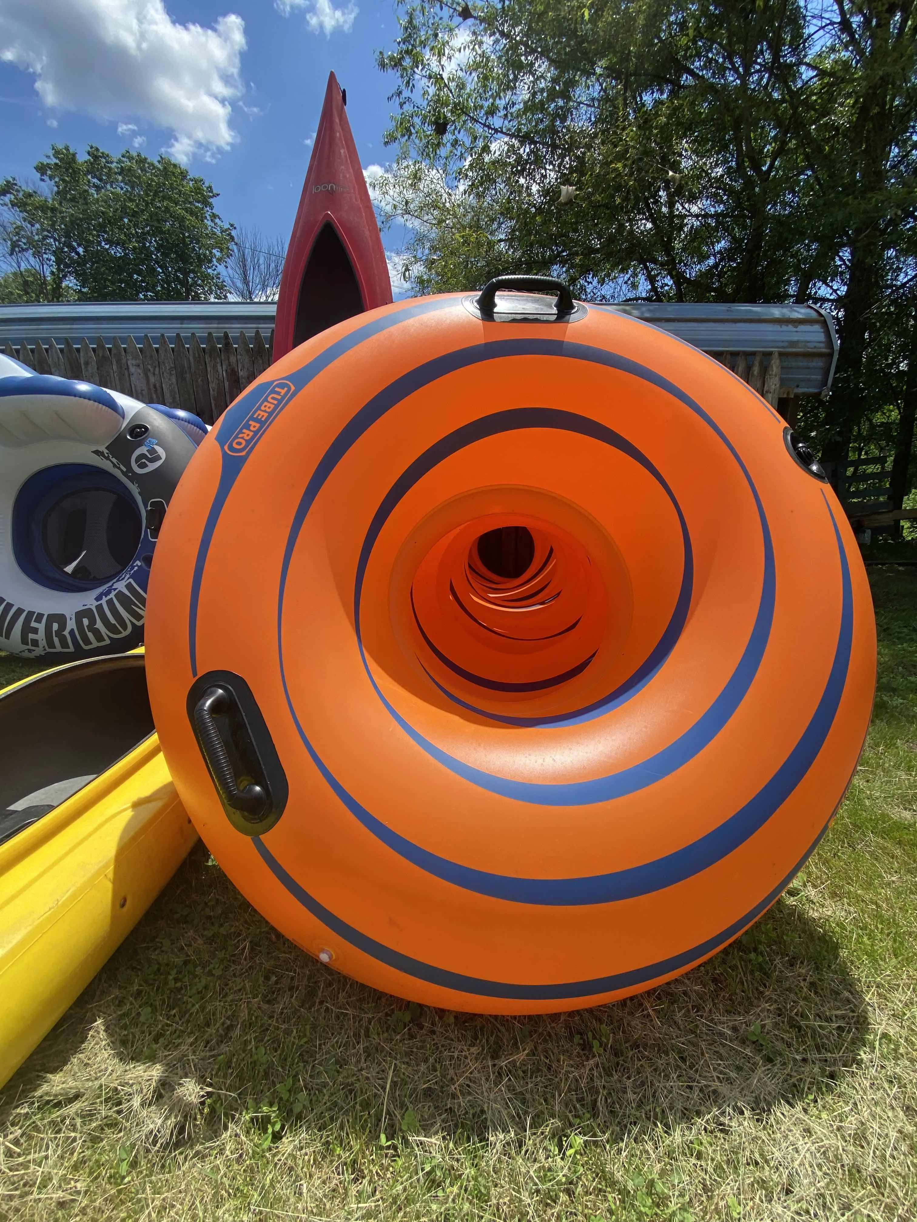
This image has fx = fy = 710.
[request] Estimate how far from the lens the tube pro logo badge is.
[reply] about 107.0 cm
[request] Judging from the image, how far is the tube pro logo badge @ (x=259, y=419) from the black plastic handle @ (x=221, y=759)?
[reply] about 50.3 cm
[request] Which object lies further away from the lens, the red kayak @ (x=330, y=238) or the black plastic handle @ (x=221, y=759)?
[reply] the red kayak
